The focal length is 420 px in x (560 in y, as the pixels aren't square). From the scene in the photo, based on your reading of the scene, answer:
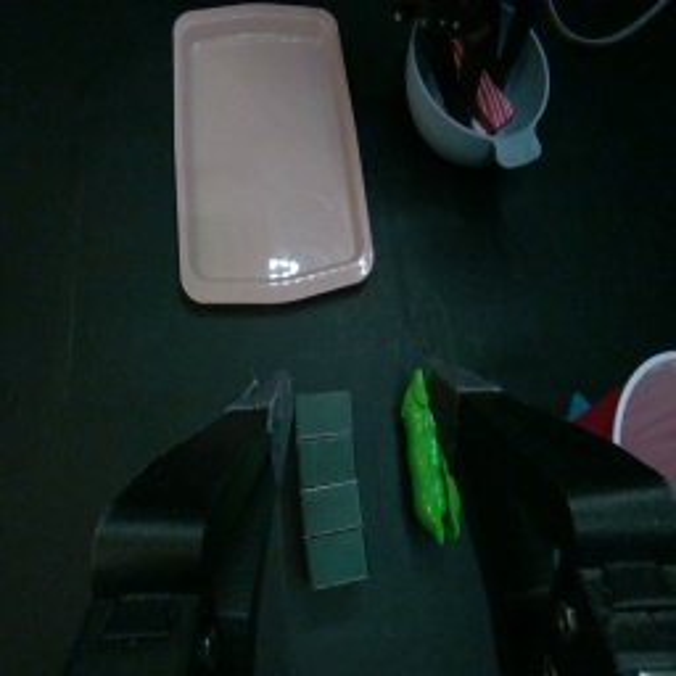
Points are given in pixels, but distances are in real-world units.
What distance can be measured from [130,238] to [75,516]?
139mm

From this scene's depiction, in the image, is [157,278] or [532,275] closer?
[157,278]

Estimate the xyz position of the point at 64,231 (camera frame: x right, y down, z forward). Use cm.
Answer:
(-19.0, -5.4, 28.3)

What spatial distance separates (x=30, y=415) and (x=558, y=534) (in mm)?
284

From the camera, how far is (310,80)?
1.147 ft

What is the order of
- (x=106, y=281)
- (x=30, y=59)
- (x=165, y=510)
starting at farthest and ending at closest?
(x=30, y=59)
(x=106, y=281)
(x=165, y=510)

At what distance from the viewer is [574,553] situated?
0.072 metres

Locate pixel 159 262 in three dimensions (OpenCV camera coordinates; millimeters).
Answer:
(-125, -38, 286)

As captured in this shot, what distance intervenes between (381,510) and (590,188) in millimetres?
284

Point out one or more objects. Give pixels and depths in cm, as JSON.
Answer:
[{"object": "black counter", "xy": [109, 371], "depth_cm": 26.1}, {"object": "pale pink tray", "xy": [268, 151], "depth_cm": 32.2}]

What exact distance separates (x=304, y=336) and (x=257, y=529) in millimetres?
178

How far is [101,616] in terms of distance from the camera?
6.9cm

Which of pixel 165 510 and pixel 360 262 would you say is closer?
pixel 165 510

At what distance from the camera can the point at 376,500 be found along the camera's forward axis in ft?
0.862

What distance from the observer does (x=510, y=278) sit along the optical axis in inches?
12.73

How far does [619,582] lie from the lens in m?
0.071

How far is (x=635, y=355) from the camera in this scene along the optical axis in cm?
32.0

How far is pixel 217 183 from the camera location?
1.010 ft
